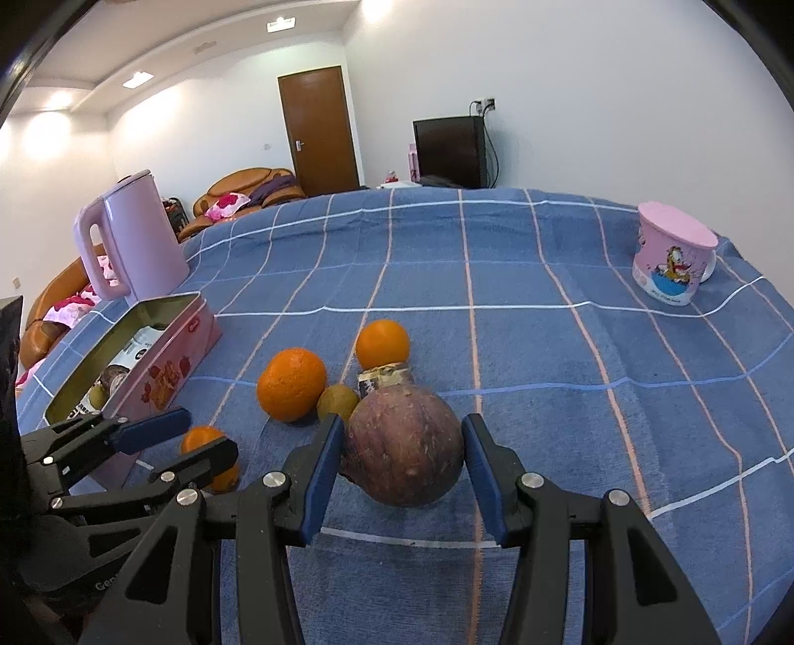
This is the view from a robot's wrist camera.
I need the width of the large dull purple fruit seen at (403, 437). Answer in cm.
4.3 cm
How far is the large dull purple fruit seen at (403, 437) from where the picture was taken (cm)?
9.8 cm
